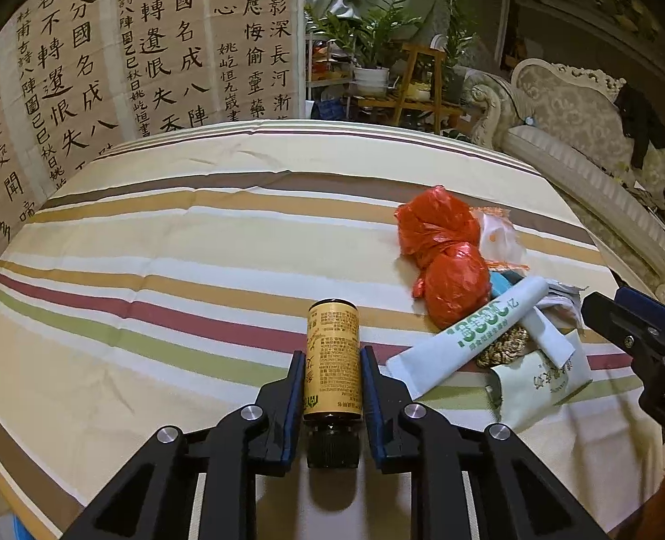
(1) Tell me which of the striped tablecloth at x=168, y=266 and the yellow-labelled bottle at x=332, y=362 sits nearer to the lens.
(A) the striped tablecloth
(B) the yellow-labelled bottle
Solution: B
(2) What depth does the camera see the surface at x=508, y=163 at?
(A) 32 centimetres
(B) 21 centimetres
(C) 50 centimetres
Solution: A
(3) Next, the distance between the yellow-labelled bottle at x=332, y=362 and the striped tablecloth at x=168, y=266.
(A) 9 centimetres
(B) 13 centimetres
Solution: B
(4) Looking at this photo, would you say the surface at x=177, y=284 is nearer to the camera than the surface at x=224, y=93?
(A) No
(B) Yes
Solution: B
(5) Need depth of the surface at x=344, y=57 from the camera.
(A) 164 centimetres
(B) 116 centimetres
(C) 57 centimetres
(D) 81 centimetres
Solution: B
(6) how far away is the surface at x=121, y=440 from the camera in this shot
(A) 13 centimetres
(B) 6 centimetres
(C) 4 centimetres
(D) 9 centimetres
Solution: D
